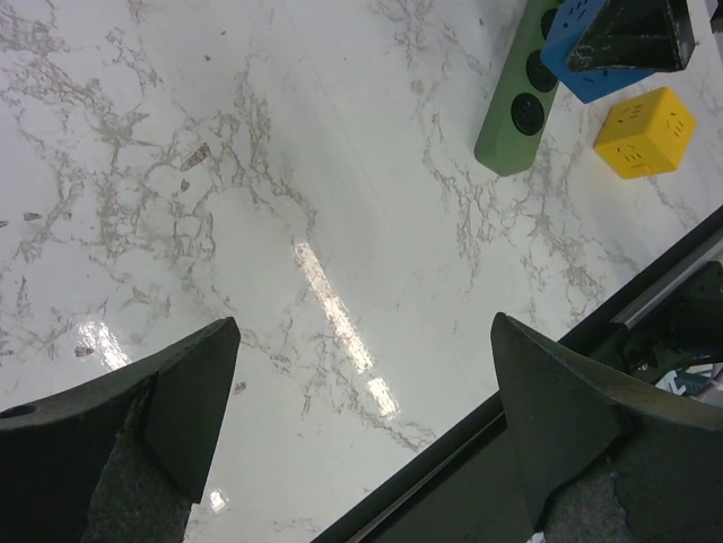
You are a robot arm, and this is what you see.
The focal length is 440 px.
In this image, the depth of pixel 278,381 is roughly 33.6 centimeters.
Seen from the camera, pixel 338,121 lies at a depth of 35.1 centimeters.
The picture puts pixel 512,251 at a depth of 42.3 centimeters.
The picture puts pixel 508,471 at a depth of 42.1 centimeters.
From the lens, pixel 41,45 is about 27.3 centimeters away.
